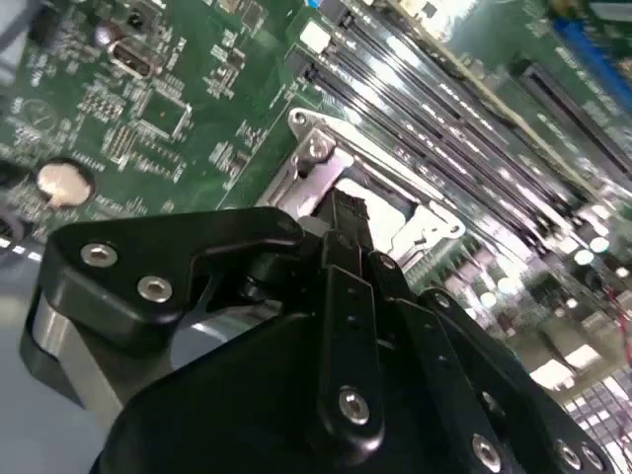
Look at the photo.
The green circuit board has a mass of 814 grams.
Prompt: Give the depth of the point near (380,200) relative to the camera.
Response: 178 mm

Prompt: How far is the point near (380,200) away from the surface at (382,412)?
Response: 122 mm

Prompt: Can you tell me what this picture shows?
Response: A black robotic gripper reaches over a green computer motherboard, close to a metal-framed socket.

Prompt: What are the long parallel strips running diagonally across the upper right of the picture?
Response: They look like memory slots on a circuit board.

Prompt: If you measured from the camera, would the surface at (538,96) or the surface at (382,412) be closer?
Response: the surface at (382,412)

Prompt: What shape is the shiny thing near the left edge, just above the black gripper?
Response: Round, like a coin.

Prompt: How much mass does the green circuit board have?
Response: The green circuit board has a mass of 814 grams.

